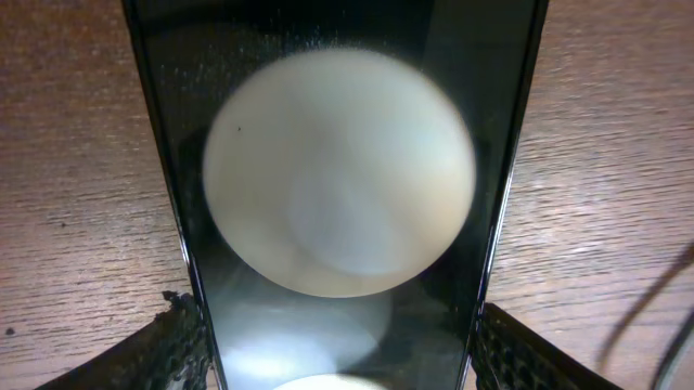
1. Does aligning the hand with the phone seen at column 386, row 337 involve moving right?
yes
